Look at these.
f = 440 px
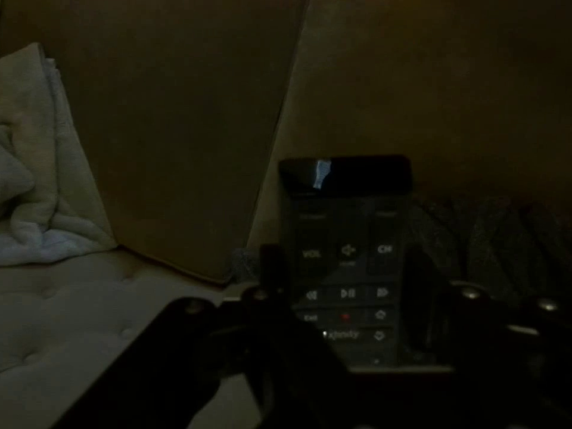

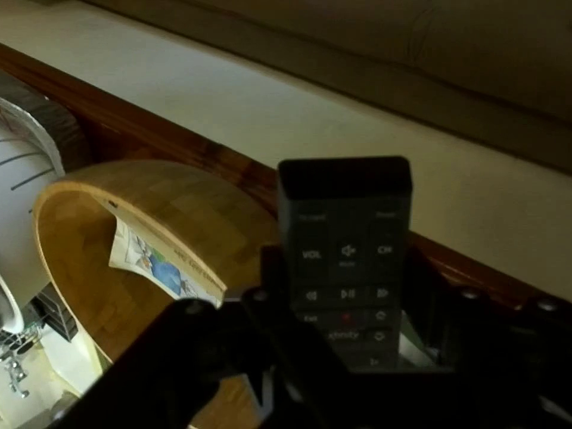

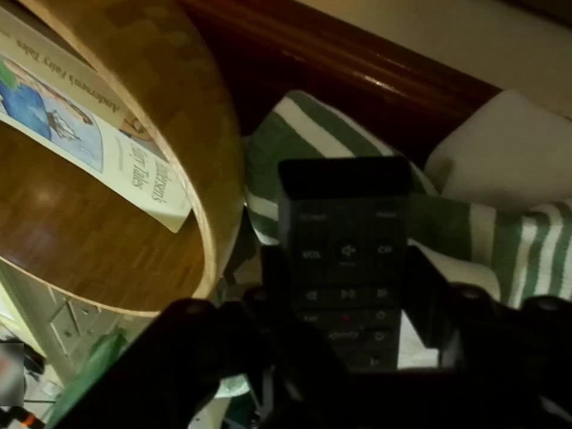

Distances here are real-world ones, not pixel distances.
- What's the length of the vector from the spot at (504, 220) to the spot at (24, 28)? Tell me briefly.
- Somewhere around 25.6 centimeters.
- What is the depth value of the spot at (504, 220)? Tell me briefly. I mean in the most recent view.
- That's 23.3 centimeters.
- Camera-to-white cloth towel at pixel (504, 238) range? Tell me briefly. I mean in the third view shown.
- Around 23.5 centimeters.
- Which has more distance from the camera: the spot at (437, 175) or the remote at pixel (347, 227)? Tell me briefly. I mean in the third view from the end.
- The spot at (437, 175) is deeper.
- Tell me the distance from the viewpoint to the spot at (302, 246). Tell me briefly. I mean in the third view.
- Estimated at 15.0 centimeters.
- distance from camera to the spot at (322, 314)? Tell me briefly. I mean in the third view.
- 15.9 centimeters.
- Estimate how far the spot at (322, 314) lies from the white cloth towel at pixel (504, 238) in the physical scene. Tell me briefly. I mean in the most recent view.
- About 12.8 centimeters apart.
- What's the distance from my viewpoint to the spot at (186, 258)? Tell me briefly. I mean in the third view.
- The depth is 32.7 centimeters.
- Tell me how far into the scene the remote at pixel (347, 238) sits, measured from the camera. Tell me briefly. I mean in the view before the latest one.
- Somewhere near 15.1 centimeters.
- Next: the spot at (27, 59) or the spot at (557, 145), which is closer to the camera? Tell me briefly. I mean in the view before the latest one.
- The spot at (27, 59) is nearer.
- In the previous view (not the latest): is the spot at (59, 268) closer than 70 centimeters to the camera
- Yes.
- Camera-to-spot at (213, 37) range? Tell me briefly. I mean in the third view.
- Close to 28.1 centimeters.
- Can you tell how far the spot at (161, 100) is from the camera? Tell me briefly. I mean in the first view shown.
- About 71.1 centimeters from the camera.
